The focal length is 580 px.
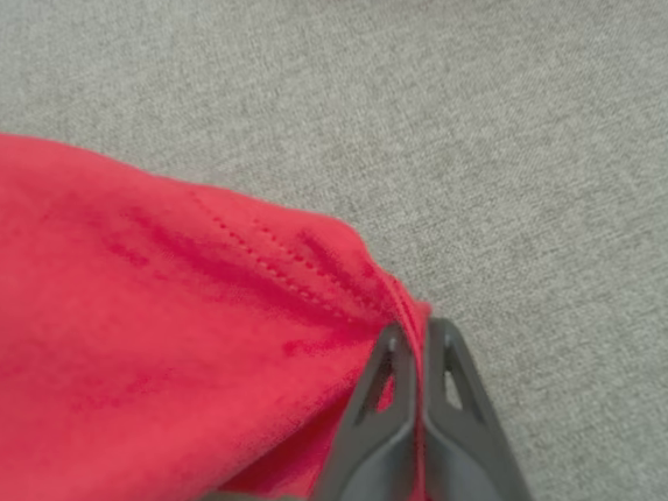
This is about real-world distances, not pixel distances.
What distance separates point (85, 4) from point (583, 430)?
0.231 metres

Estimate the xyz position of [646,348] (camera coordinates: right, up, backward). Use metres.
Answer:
(0.067, -0.021, -0.116)

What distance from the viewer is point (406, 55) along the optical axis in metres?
0.171

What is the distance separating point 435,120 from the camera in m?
0.157

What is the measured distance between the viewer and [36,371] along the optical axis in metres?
0.126

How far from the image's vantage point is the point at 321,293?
0.404 feet

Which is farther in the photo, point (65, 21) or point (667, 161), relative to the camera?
point (65, 21)

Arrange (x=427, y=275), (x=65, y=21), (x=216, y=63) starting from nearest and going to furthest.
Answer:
1. (x=427, y=275)
2. (x=216, y=63)
3. (x=65, y=21)

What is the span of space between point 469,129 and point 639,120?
0.043 m

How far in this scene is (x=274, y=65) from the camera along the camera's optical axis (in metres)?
0.185

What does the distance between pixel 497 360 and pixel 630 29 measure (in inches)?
4.04

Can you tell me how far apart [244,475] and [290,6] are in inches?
5.85

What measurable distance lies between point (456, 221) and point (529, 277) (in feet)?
0.075

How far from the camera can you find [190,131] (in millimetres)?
180

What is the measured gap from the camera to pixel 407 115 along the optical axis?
16.0cm

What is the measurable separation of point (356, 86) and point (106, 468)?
0.387 feet

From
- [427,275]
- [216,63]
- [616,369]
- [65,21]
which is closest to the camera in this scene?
[616,369]

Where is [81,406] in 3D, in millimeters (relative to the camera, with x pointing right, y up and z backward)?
(-53, -33, -125)

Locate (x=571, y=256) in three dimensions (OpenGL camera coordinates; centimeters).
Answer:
(5.5, -0.1, -12.9)

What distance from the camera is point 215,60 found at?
0.637 feet

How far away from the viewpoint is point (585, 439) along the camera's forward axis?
0.111m

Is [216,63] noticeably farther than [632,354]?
Yes
